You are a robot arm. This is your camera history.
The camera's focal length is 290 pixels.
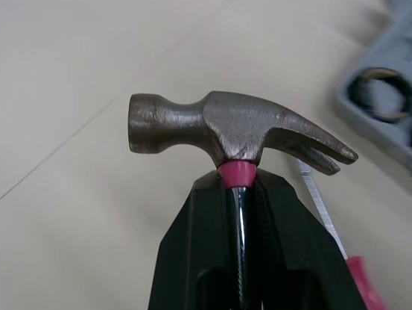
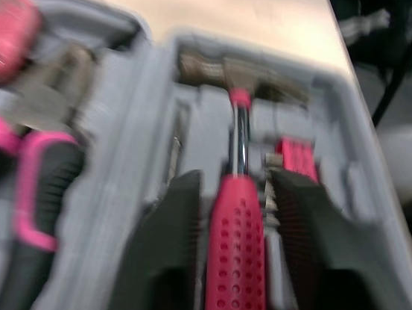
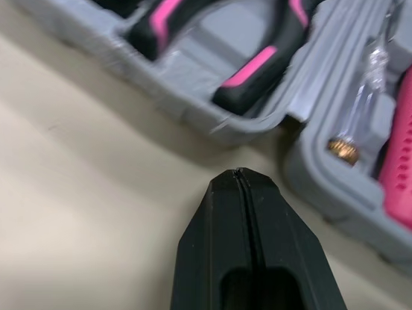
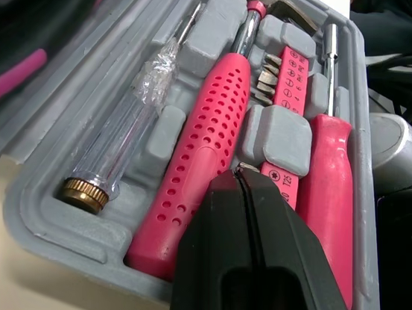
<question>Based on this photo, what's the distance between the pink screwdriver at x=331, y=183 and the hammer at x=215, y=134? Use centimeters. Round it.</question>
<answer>roughly 5 centimetres</answer>
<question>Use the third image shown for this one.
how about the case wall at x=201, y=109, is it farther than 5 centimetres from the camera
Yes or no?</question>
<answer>yes</answer>
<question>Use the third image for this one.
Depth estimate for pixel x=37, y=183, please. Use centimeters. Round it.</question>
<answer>roughly 9 centimetres</answer>
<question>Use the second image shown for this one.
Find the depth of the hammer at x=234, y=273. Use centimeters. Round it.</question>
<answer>roughly 10 centimetres</answer>
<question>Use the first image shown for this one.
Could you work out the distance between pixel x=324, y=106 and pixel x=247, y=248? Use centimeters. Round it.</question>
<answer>roughly 17 centimetres</answer>
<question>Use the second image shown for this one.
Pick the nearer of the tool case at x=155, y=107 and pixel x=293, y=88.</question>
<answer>the tool case at x=155, y=107</answer>
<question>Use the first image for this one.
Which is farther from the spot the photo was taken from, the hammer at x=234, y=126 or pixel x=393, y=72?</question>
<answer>pixel x=393, y=72</answer>
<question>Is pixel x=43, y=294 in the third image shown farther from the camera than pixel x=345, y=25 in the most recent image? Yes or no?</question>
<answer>no</answer>
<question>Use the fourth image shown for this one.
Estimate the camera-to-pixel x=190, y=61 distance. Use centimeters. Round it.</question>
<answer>roughly 13 centimetres</answer>
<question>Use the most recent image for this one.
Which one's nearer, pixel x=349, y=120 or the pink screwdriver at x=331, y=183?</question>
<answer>the pink screwdriver at x=331, y=183</answer>
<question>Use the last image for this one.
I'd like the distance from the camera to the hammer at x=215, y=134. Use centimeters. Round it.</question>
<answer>roughly 11 centimetres</answer>
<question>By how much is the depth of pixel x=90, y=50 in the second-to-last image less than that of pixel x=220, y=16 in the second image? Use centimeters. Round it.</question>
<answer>11 centimetres</answer>
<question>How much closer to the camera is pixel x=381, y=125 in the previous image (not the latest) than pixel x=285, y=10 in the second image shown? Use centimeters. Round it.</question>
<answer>13 centimetres</answer>
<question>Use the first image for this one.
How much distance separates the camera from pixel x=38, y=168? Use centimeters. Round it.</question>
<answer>roughly 23 centimetres</answer>
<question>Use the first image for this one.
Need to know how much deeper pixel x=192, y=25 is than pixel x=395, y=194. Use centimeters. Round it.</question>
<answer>roughly 7 centimetres</answer>
